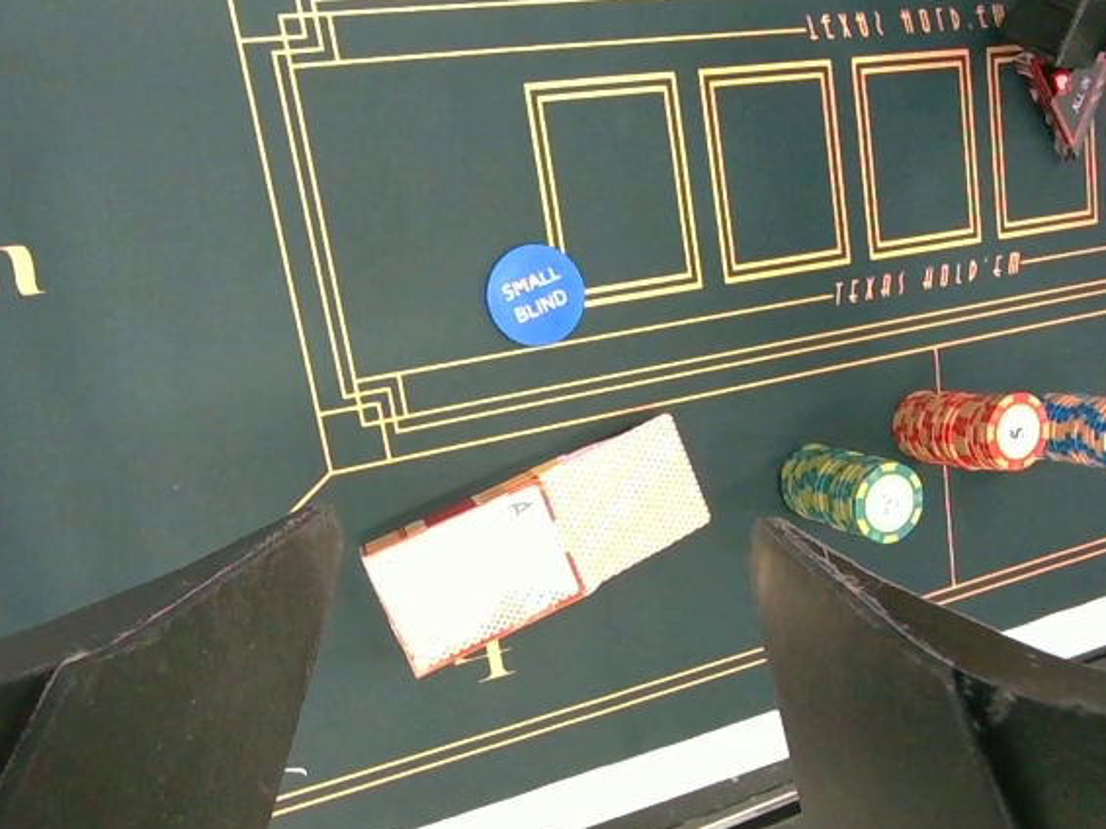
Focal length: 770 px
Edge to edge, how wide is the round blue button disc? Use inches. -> 1.9 inches
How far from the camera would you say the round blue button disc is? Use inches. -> 14.7 inches
